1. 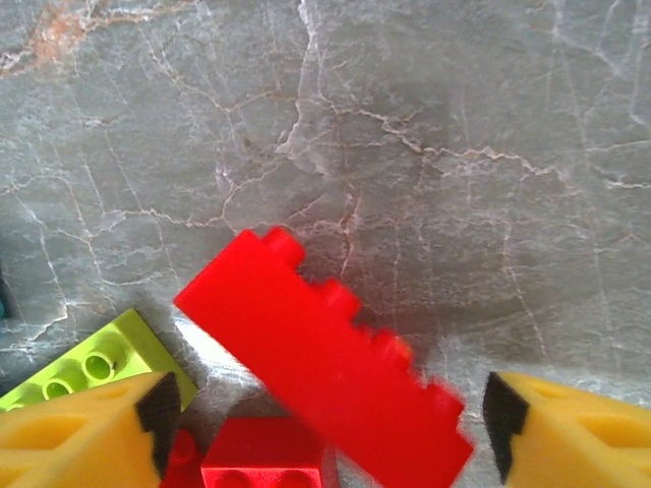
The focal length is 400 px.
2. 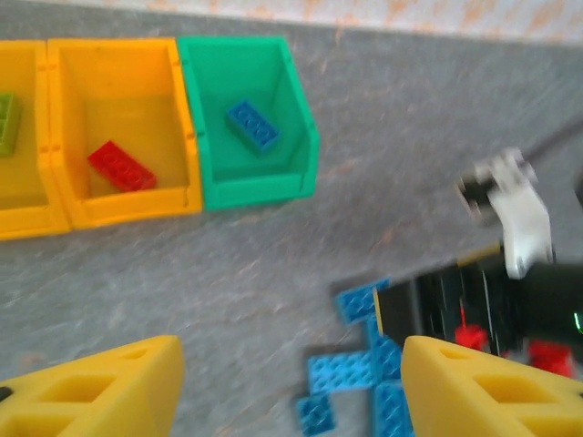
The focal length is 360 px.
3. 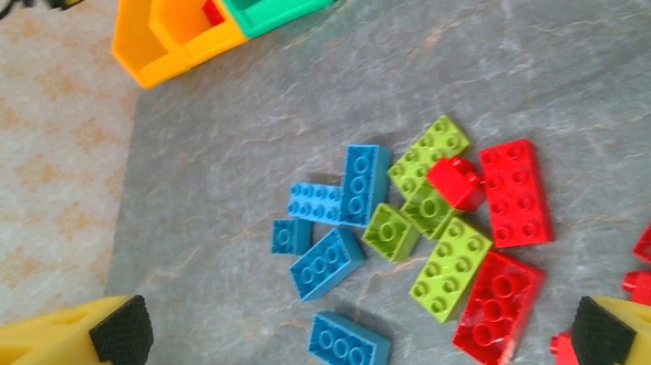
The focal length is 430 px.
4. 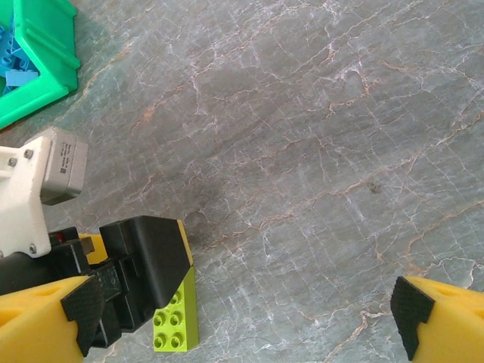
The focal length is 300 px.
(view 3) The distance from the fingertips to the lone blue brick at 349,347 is 255 millimetres.
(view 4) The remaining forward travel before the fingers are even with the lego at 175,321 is 95 millimetres.
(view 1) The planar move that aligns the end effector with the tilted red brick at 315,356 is 3 millimetres left and 15 millimetres up.
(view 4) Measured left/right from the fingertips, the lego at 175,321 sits 56 millimetres left.
